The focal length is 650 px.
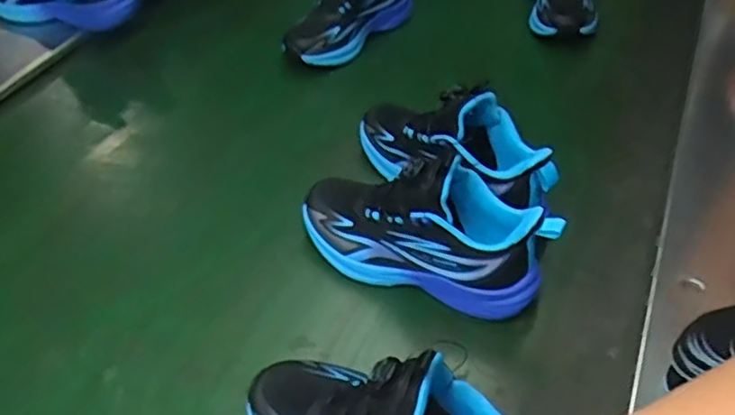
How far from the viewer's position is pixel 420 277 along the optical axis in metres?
0.594

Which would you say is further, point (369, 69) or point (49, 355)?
point (369, 69)

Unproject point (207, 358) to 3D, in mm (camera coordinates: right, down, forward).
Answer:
(-143, 135, 585)

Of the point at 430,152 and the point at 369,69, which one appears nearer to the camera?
the point at 430,152

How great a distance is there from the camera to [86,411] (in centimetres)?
53.4

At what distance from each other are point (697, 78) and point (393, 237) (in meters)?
0.640

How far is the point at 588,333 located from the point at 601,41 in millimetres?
534

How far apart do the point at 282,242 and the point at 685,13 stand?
2.692 feet

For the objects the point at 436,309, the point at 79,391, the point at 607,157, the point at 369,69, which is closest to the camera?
the point at 79,391

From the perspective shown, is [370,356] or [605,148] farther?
[605,148]

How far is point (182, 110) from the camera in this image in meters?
0.884

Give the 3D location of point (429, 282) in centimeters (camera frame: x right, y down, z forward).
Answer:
(5.6, 6.8, 59.3)

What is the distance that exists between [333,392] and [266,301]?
0.182 meters

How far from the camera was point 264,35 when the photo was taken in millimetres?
1062

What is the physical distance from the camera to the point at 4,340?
58.8 cm

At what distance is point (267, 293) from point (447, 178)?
0.712 feet

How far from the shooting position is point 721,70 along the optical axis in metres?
0.963

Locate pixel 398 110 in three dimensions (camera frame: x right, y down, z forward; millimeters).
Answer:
(36, -112, 754)

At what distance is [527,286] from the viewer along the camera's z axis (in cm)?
56.7

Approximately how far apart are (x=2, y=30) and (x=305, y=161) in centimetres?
50.5

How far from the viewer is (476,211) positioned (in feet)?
1.983

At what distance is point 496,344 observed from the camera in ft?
1.937

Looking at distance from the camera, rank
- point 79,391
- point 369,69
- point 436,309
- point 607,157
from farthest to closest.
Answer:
point 369,69 > point 607,157 > point 436,309 > point 79,391
